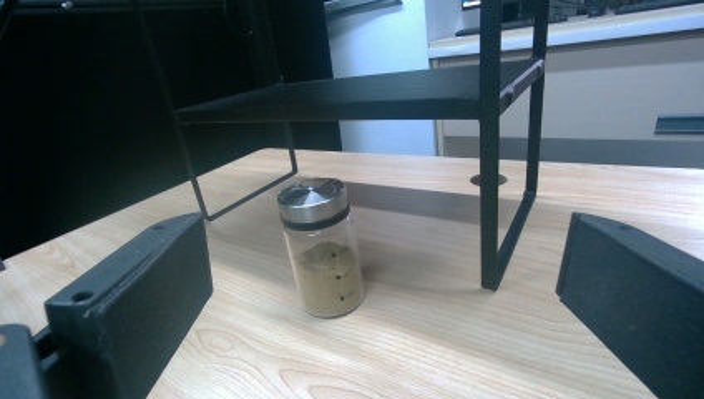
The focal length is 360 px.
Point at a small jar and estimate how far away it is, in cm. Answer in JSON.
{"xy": [314, 203], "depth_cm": 34.7}
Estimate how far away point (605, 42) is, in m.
1.30
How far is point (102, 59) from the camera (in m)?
1.20
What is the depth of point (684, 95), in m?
1.25
